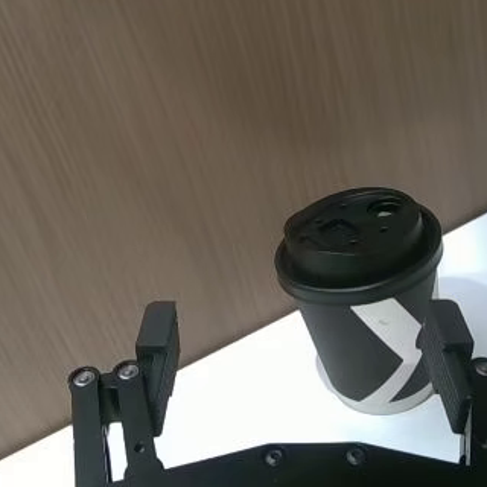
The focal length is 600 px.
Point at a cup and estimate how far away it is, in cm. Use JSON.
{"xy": [358, 256], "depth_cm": 28.3}
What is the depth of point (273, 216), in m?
0.41
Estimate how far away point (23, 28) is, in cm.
31.3
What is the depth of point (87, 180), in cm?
35.1
